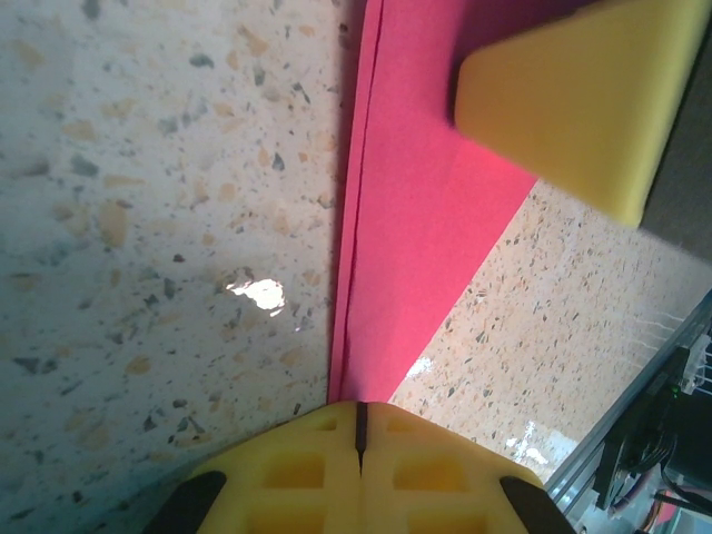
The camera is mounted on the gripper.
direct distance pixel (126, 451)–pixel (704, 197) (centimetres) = 9
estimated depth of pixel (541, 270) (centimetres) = 14
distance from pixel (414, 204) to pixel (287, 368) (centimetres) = 4
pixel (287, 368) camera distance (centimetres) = 8
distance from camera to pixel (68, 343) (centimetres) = 5
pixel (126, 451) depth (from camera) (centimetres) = 6
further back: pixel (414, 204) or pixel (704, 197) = pixel (414, 204)
